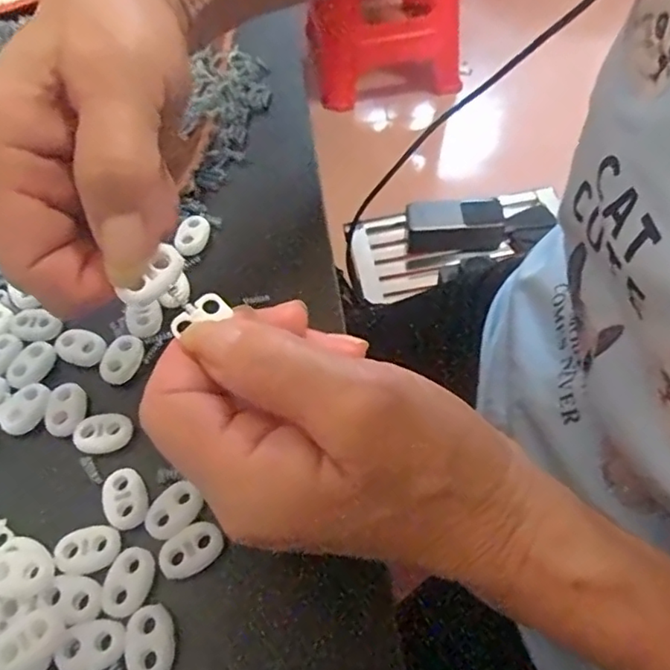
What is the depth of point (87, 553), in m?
0.21
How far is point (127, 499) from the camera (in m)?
0.22
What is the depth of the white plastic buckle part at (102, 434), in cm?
23.4
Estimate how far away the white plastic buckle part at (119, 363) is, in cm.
25.2
